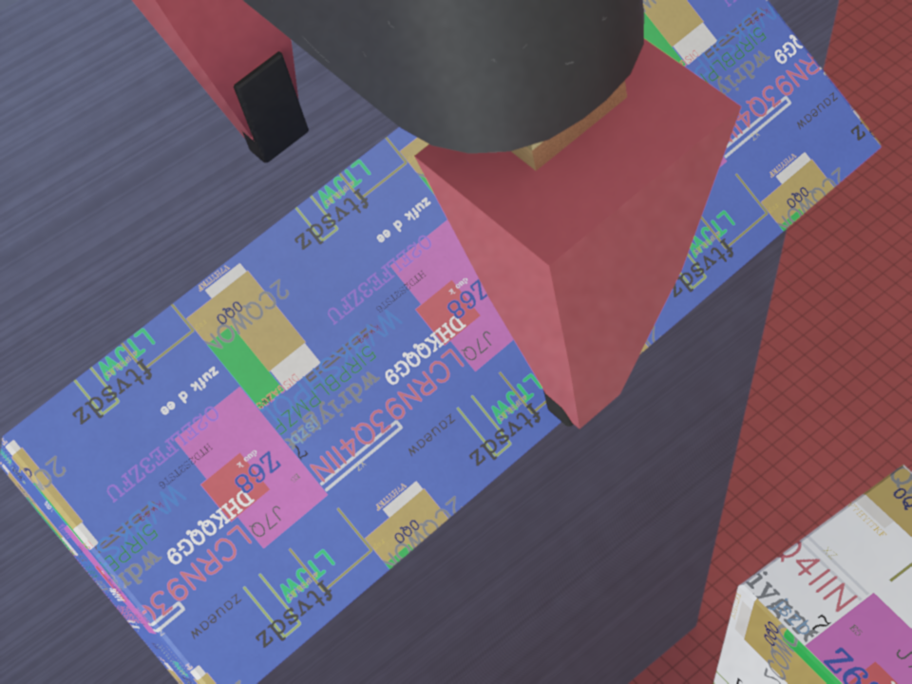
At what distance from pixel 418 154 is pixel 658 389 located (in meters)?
0.946

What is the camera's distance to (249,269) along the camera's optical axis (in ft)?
1.276

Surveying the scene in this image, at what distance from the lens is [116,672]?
974mm

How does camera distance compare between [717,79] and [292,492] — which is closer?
[292,492]

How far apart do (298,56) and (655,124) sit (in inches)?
18.59

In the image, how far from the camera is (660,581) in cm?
149.6

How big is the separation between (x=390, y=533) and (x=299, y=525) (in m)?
0.019

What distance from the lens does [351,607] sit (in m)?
1.124

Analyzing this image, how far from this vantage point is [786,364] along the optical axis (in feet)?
5.925

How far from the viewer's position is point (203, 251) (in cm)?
79.8

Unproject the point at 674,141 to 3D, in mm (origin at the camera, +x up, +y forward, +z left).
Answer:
(31, 302, -34)

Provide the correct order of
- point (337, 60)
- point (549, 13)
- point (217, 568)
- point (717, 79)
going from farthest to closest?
point (717, 79) → point (217, 568) → point (337, 60) → point (549, 13)

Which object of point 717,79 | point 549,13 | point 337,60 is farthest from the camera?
point 717,79

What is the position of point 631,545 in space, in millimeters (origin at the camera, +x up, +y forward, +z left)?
(-147, 1396, -127)

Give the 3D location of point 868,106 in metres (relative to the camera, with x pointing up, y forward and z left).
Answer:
(0.244, 2.006, -0.428)

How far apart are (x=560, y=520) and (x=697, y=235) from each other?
34.06 inches

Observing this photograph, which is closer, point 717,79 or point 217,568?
point 217,568

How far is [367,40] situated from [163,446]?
0.405 ft

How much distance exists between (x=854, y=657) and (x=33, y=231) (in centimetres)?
38.5

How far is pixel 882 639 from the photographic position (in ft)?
1.463

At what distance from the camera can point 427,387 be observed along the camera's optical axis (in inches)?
15.53

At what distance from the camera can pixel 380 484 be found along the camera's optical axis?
1.278 feet

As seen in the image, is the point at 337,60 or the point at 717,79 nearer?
the point at 337,60
